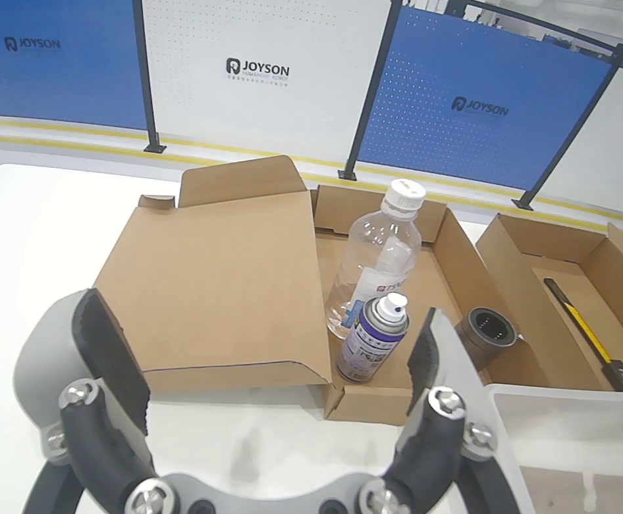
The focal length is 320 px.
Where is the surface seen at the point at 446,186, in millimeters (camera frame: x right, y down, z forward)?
(1012, -529, 2594)

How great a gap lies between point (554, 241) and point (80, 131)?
283.1 cm

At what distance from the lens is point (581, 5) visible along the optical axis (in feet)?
8.26

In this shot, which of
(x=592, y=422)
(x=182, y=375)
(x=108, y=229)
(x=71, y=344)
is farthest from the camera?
(x=108, y=229)

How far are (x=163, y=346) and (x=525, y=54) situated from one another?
261.8 centimetres

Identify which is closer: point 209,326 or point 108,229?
point 209,326

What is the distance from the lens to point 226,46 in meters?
1.96

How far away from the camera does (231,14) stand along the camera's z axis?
186.2cm

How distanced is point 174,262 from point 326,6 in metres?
2.08

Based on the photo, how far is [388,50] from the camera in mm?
2044

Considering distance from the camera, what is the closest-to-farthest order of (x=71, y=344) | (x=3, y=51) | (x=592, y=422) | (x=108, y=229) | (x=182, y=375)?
(x=71, y=344)
(x=182, y=375)
(x=592, y=422)
(x=108, y=229)
(x=3, y=51)

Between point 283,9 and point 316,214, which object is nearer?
point 316,214

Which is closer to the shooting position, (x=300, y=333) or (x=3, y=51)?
(x=300, y=333)

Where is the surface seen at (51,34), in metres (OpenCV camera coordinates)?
(-1.606, -1.414, 1.804)

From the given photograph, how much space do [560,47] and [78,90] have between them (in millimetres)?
3129

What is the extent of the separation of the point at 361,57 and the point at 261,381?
2.26m

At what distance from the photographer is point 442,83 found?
2.17 meters

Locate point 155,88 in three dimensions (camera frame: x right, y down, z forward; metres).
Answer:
(-1.035, -1.135, 2.069)

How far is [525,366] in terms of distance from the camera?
337 mm

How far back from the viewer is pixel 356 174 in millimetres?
2514

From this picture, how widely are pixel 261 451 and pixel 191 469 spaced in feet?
0.20

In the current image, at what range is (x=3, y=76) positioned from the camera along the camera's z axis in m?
1.91

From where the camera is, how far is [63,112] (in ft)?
6.92
